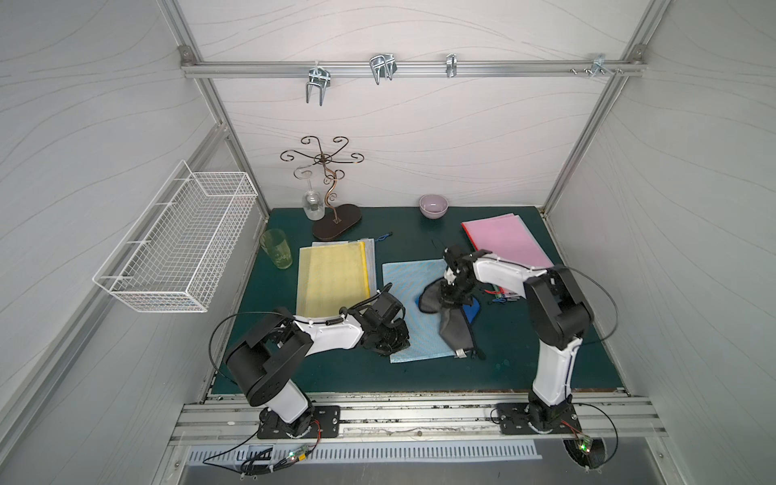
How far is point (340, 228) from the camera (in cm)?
115.5
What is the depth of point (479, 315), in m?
0.94
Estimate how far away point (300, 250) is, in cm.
110.6
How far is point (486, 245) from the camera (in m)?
1.12
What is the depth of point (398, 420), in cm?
76.6
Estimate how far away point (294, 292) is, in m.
0.99
